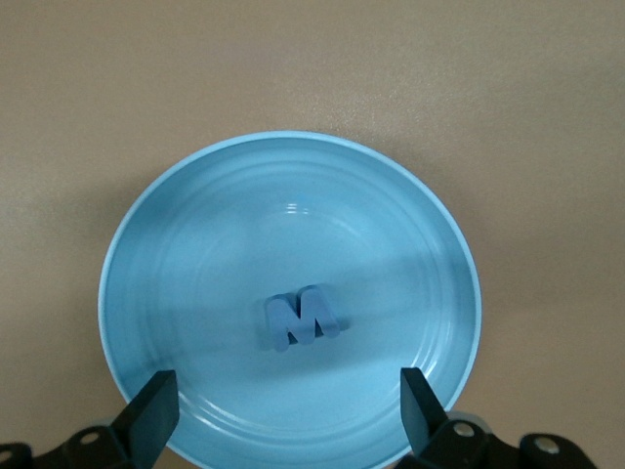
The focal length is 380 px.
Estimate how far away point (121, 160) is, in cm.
20.2
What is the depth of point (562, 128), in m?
0.20
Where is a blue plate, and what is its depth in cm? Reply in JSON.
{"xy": [175, 245], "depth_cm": 20.3}
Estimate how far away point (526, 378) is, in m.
0.23
